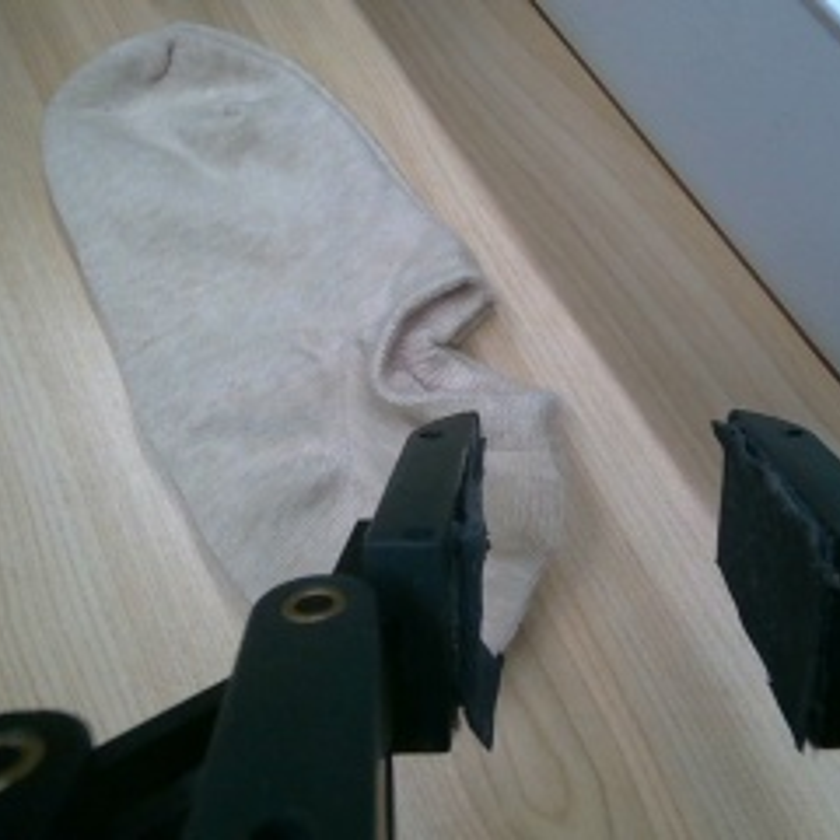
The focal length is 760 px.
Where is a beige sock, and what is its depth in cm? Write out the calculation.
Position in the image: (288, 292)
Endpoints: (144, 443), (468, 253)
Apparent size = √((468 - 144)² + (443 - 253)²) = 376 px
Actual size ≈ 9.0 cm
Distance = focal length · actual size / apparent size = 760 · 9.0 / 376 = 18.2 cm
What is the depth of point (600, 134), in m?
0.209
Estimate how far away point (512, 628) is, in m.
0.162
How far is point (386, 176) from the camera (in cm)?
20.4
